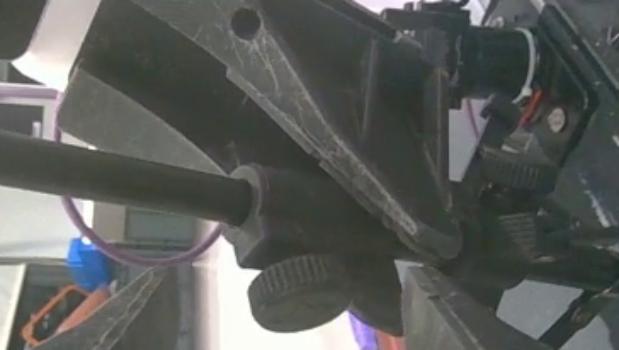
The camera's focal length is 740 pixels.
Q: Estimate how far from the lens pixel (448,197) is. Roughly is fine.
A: 18 cm
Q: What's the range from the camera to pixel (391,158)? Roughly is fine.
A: 18 cm
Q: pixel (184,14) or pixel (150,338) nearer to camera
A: pixel (150,338)
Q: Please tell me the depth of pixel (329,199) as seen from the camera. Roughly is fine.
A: 17 cm
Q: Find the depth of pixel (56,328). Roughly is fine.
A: 301 cm
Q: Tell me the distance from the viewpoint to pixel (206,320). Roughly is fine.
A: 273 cm
